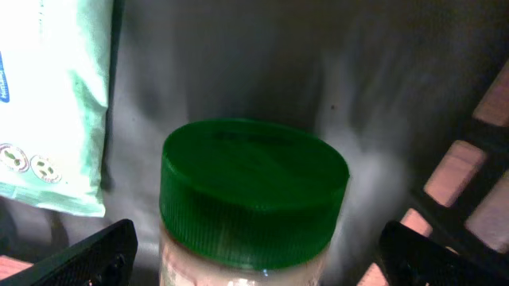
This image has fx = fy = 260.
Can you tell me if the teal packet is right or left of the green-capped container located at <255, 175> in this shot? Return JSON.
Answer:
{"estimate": "left"}
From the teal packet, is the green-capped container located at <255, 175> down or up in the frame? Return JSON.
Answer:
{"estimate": "down"}
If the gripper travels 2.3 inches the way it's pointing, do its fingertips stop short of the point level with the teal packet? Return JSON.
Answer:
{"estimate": false}
